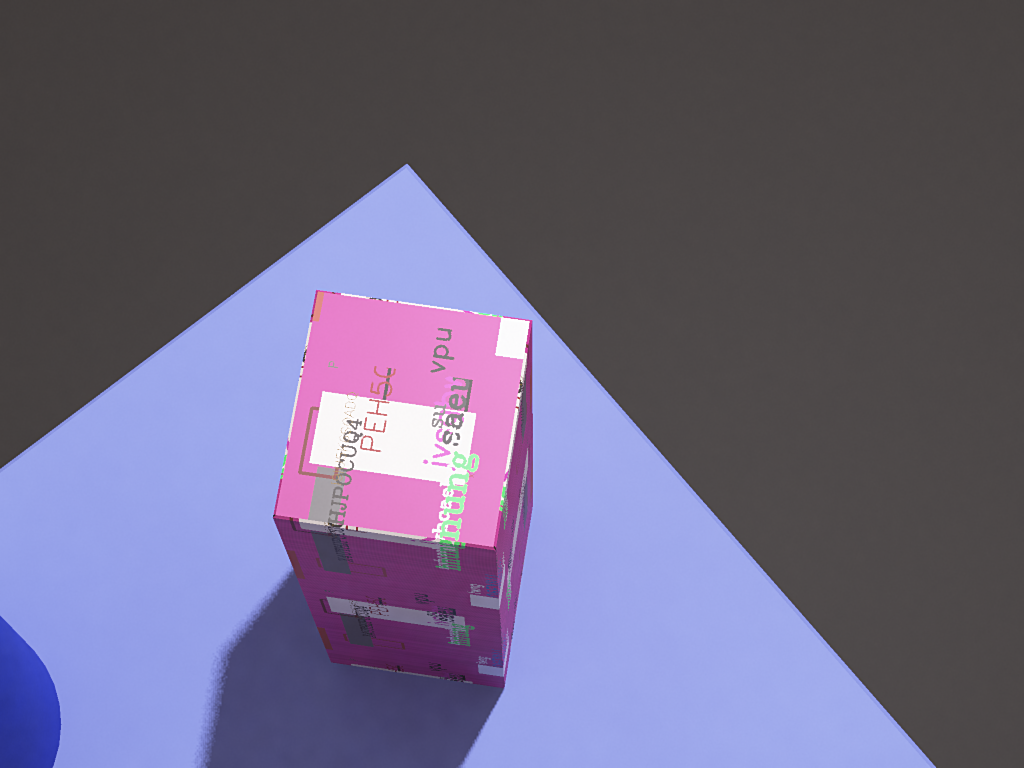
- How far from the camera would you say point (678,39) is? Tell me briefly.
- Estimated at 180.2 centimeters.
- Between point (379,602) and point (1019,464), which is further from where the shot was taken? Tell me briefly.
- It's point (1019,464).
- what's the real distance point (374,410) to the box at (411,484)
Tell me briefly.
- approx 2.6 centimeters
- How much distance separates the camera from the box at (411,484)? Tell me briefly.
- Somewhere near 72.6 centimeters.
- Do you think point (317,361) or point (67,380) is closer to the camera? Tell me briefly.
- Point (317,361), it seems.
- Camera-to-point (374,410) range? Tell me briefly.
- I'd say 73.4 centimeters.
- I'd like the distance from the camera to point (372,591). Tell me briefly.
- Somewhere near 80.0 centimeters.
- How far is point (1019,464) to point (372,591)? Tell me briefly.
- About 98.4 centimeters apart.
